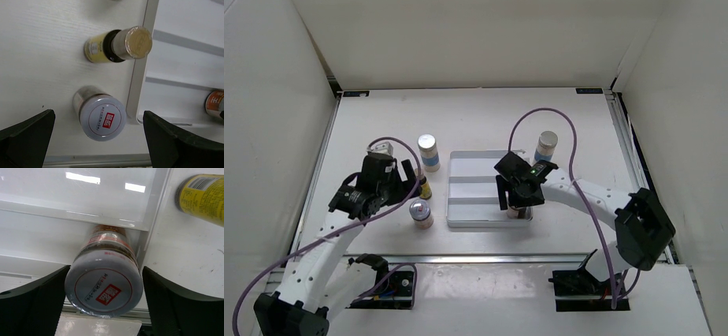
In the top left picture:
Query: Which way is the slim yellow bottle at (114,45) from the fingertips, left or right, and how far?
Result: 1.6 centimetres to the right
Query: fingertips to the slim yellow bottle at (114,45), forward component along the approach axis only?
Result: about 5.1 centimetres
